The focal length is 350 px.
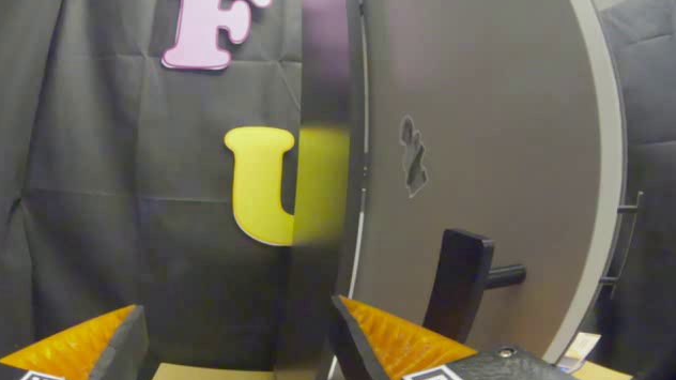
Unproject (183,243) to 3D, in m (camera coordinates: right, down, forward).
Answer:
(-0.365, 0.159, 0.764)

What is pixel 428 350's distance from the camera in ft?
0.342

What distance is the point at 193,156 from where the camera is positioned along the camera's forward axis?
0.765 meters

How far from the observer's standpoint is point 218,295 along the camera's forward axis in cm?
79.9

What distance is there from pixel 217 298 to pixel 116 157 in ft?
1.577

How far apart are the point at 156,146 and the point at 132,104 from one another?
142 mm

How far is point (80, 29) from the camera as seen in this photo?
62.9 centimetres

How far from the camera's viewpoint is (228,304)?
2.651ft

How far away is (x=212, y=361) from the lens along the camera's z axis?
812mm

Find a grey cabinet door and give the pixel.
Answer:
(471, 116)

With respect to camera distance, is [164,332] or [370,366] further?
[164,332]

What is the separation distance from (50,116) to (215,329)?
78.0 centimetres

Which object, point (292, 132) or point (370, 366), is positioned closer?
point (370, 366)

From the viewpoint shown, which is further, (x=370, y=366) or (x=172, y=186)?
(x=172, y=186)

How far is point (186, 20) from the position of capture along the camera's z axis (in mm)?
746

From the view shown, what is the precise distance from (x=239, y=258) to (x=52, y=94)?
0.696 metres

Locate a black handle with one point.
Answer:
(458,282)

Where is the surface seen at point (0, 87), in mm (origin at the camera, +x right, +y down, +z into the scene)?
(-727, -236, 440)

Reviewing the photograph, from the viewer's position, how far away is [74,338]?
0.083 metres
